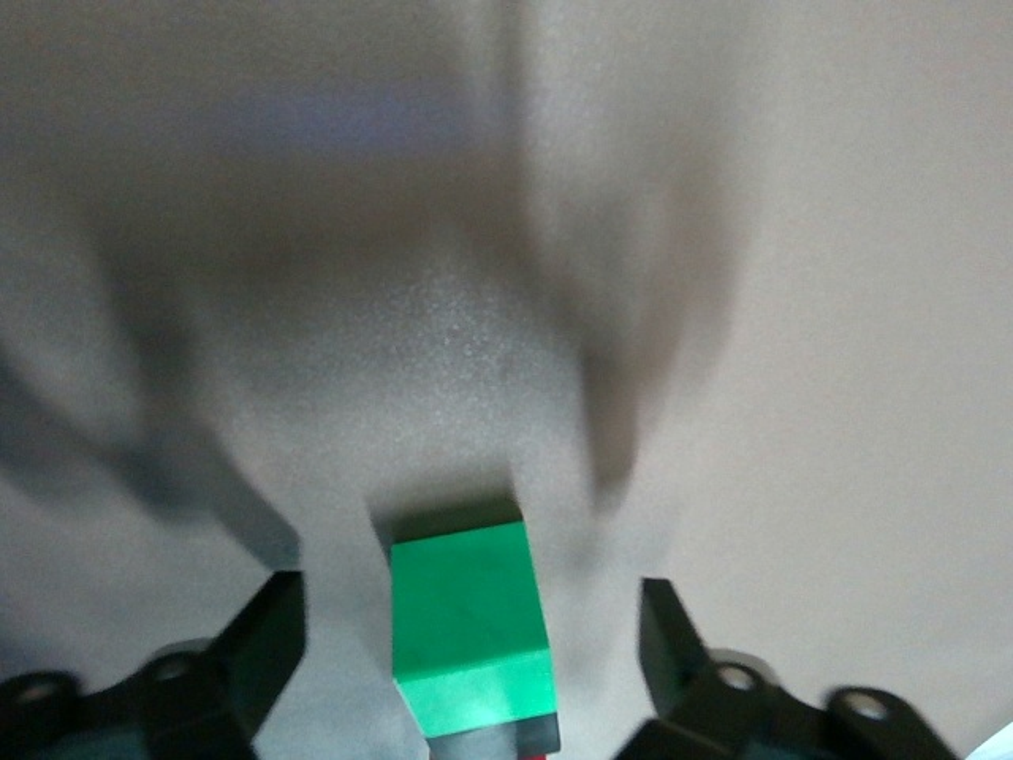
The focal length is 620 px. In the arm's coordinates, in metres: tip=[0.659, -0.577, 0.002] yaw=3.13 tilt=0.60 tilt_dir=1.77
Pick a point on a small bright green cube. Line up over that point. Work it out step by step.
Small bright green cube: at (472, 664)
Going straight down, the gripper lands at: (471, 618)
Offset right in the picture ≈ -0.001 m
Offset up in the picture ≈ 0.025 m, after correcting for the viewing angle (in raw pixels, the point is below the landing spot)
Picture right, in the arm's axes = (cos(yaw), sin(yaw)) = (cos(3.13), sin(3.13)) = (-1.000, 0.012)
Picture up, in the arm's axes = (-sin(yaw), cos(yaw)) = (-0.012, -1.000)
Move = offset right × picture right + offset up × picture up = -0.001 × (-1.000, 0.012) + 0.025 × (-0.012, -1.000) = (0.001, -0.025) m
Goal = tip + move = (0.659, -0.577) + (0.001, -0.025) = (0.660, -0.602) m
Distance to move = √(0.001² + (-0.025)²) = 0.025 m
Lined up before the move (within 0.02 m)? 0.025 ≥ 0.02, so no
